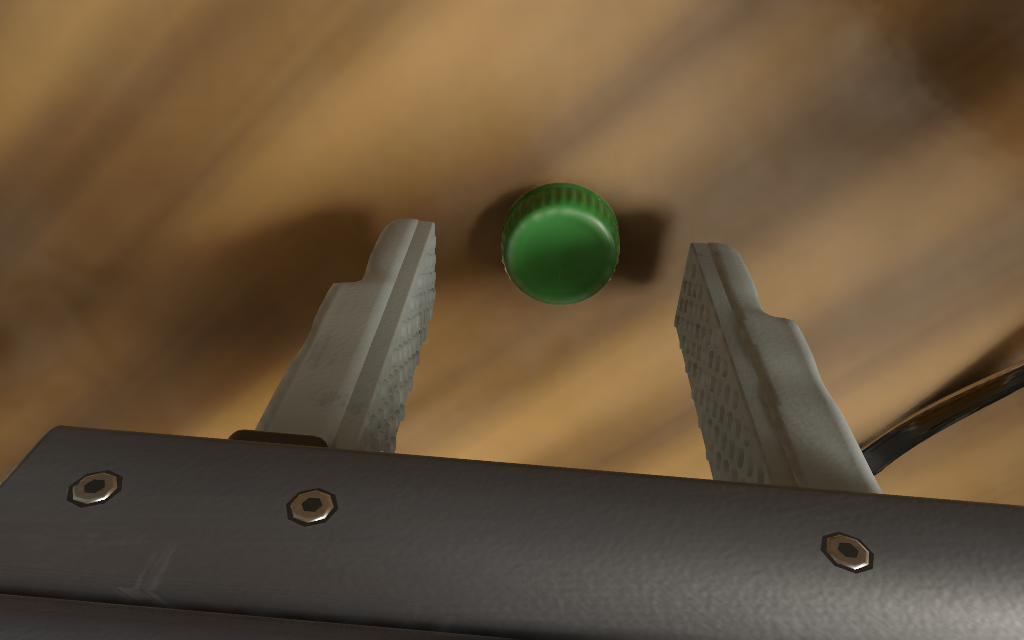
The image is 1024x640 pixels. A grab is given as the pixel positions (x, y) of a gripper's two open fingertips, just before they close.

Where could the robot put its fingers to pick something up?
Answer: [[455, 238], [668, 236]]

